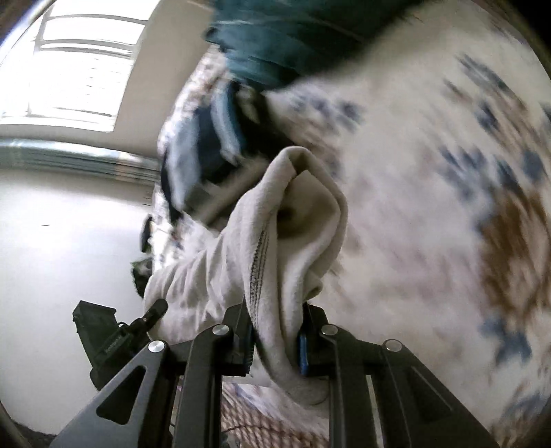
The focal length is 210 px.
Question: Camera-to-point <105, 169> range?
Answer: about 1513 mm

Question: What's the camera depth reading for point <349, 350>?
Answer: about 64 mm

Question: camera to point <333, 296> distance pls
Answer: about 219 mm

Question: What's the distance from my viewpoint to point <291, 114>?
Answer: about 305 mm

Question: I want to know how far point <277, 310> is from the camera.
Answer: about 84 mm

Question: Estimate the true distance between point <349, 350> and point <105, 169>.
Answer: about 2319 mm

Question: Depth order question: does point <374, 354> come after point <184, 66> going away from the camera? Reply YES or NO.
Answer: NO

